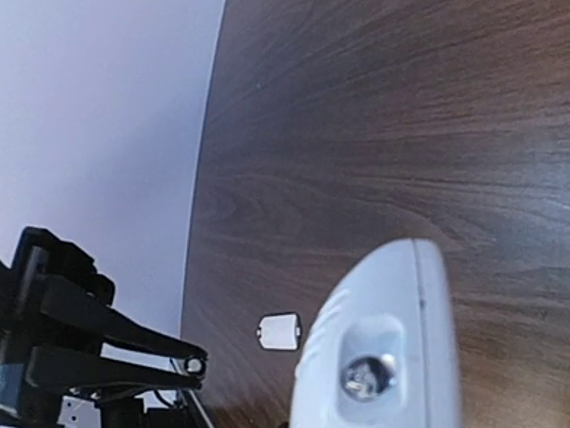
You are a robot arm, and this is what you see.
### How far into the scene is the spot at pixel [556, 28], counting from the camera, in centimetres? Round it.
approx. 17 cm

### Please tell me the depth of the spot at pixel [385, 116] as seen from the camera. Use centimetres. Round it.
approx. 29 cm

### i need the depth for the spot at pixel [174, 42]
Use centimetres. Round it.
approx. 80 cm

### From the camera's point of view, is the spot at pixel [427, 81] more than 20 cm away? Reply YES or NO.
YES

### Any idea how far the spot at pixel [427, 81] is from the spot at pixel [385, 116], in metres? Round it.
approx. 0.04 m

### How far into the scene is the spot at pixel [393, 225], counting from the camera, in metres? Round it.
approx. 0.27 m

